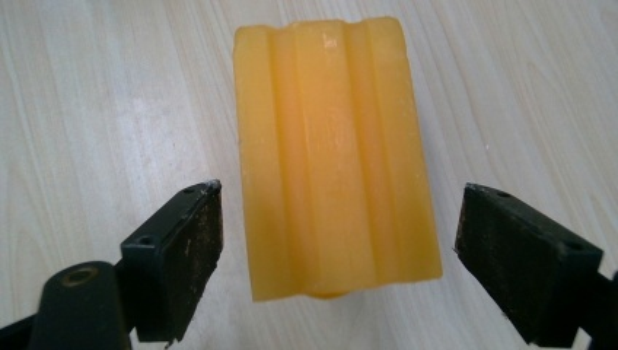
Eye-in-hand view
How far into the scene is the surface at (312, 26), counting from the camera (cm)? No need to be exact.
About 13 cm
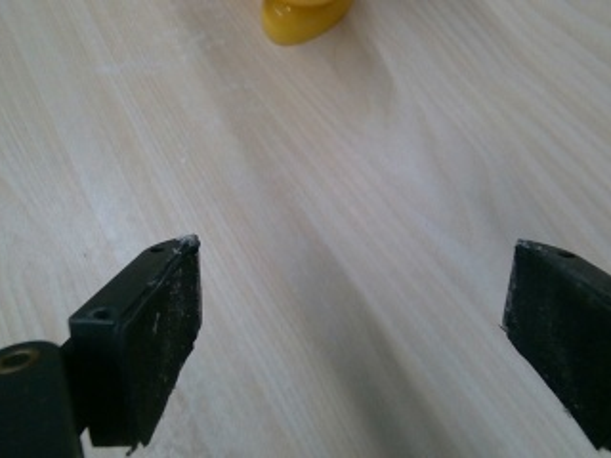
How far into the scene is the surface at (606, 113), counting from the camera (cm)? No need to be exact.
About 19 cm
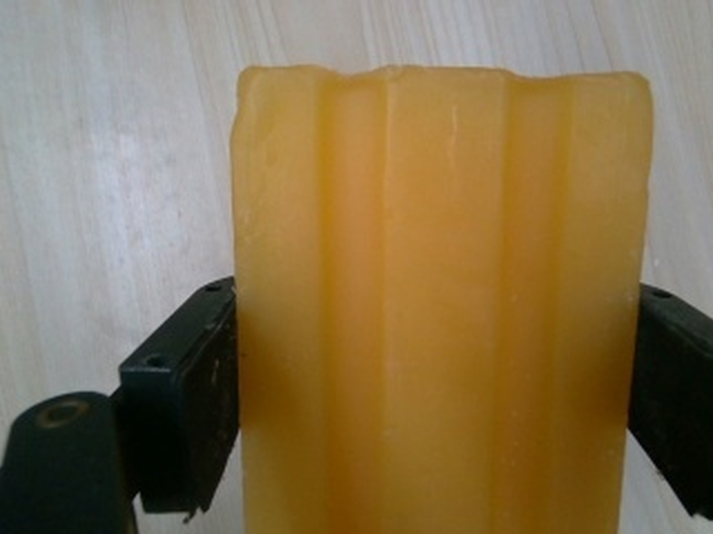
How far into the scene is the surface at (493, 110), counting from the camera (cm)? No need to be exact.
About 7 cm
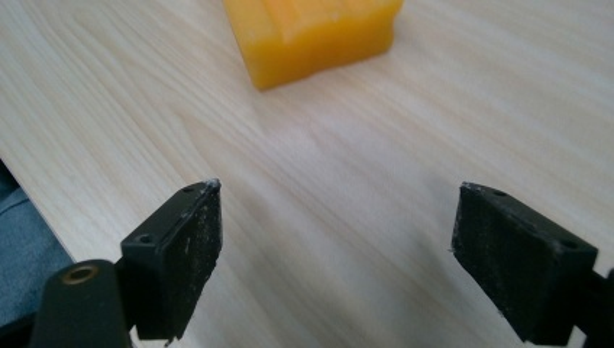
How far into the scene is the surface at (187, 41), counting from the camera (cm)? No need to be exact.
About 16 cm
